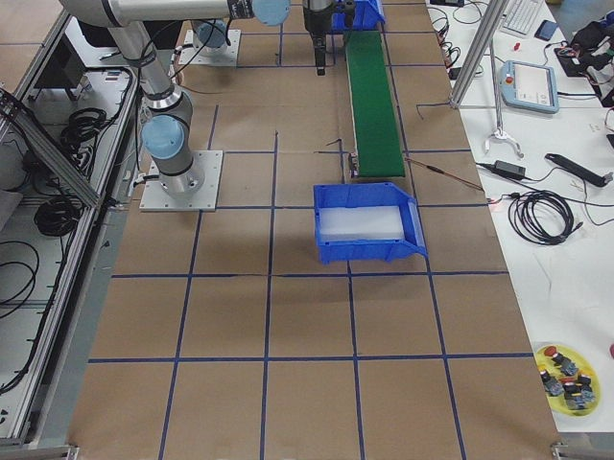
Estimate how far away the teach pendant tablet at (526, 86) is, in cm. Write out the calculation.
Edge pixels: (498, 84), (555, 89)
Real size ≈ 24.3 cm
Apparent size = sqrt((555 - 498)^2 + (89 - 84)^2) = 57 px
Focal length ≈ 350 px
Depth = focal length * real size / apparent size = 350 * 24.3 / 57 = 149.2 cm
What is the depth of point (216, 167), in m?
1.255
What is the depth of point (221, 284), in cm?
105.1
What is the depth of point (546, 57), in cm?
167.3
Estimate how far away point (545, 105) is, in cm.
146.2
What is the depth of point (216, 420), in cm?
87.6
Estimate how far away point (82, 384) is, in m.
0.914
